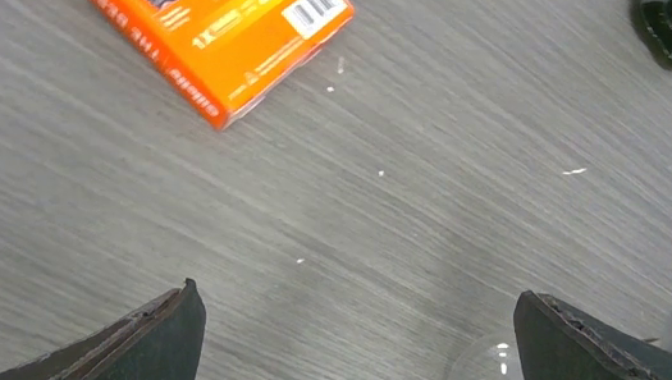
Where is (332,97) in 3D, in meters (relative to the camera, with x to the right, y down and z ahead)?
(-0.002, -0.052, 0.323)

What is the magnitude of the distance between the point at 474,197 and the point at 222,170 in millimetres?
157

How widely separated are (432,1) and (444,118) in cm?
8.3

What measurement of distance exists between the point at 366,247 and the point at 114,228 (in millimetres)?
127

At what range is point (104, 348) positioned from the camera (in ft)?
0.334

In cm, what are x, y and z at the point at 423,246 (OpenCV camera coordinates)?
(5.1, 3.3, 31.9)

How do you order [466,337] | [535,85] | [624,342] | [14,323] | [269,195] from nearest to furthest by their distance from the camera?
[624,342] < [14,323] < [269,195] < [466,337] < [535,85]

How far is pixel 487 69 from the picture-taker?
1.245 feet

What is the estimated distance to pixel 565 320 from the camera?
0.113 metres

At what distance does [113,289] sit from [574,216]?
0.295m

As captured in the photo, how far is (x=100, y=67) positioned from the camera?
275 mm

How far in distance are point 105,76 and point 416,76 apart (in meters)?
0.179

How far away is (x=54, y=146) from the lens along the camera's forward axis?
0.257 meters

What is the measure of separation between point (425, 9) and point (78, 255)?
0.848 ft

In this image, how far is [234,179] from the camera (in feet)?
0.936

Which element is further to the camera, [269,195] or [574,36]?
[574,36]

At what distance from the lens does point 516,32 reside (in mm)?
403

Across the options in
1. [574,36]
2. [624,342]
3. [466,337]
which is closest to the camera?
[624,342]

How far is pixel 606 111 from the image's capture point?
1.382 feet

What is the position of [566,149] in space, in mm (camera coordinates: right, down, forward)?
(166, -29, 391)

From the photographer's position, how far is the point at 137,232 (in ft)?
0.851

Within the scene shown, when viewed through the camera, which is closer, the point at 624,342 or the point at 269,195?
the point at 624,342

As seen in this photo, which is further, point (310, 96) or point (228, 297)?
point (310, 96)
